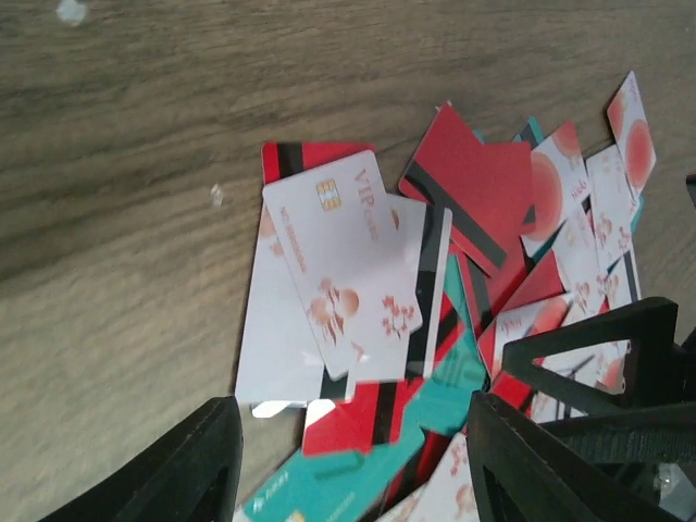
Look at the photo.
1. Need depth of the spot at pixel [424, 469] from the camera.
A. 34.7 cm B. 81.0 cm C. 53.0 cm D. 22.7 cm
D. 22.7 cm
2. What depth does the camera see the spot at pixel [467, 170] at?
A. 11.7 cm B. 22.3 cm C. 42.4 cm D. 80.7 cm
B. 22.3 cm
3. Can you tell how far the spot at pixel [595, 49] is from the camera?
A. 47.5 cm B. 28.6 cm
B. 28.6 cm
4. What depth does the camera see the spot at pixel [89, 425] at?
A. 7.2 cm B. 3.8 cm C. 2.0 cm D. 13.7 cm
D. 13.7 cm
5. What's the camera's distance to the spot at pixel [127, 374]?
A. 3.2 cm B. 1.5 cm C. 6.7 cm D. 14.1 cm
D. 14.1 cm
